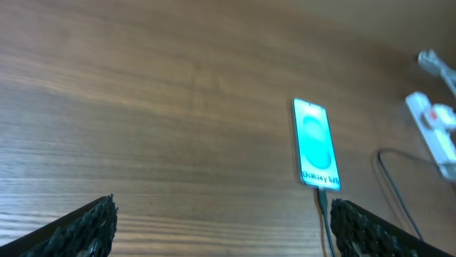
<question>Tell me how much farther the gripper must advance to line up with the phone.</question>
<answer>0.223m</answer>
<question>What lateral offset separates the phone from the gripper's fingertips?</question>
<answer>right: 0.131m</answer>
